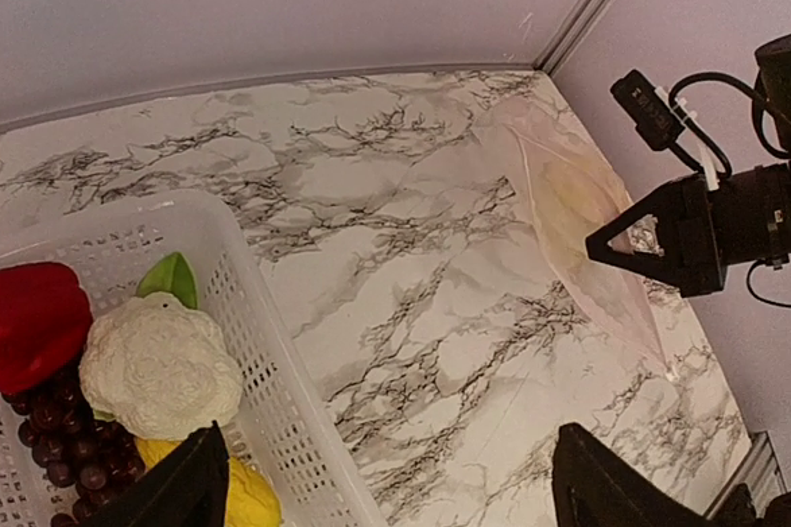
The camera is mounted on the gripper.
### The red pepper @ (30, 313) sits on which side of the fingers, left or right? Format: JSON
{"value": "left"}

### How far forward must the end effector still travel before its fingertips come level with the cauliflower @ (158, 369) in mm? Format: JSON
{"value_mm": 121}

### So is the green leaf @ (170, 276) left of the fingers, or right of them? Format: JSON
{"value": "left"}

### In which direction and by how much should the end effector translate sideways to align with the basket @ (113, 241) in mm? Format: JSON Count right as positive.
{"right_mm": -191}

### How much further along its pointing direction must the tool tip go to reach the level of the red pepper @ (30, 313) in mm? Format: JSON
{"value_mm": 109}

